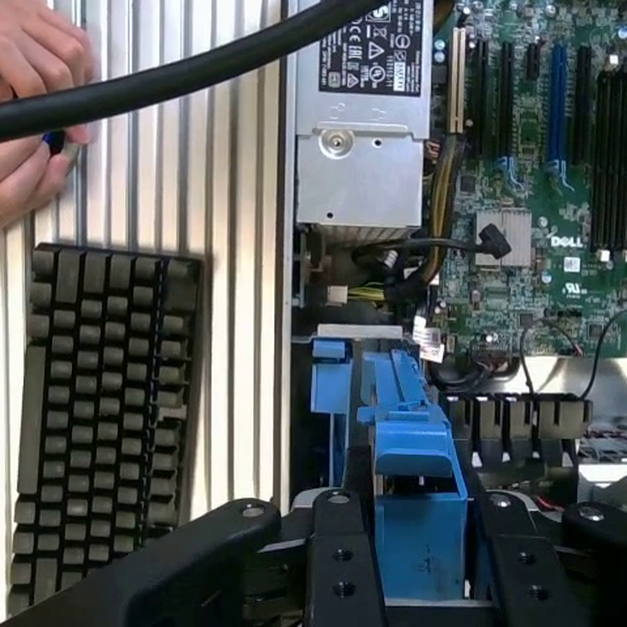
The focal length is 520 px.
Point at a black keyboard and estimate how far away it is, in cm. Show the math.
Position in the image: (111, 319)
Endpoints: (21, 429), (184, 439)
Span in the image = sqrt((184 - 21)^2 + (439 - 429)^2) = 163 px
Actual span ≈ 12.1 cm
Distance = focal length * actual span / span in the image = 520 * 12.1 / 163 = 38.6 cm
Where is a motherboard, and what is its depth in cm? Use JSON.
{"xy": [625, 162], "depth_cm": 41.2}
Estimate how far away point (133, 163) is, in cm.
41.4
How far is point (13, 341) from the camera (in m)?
0.41
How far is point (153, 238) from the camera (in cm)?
41.8
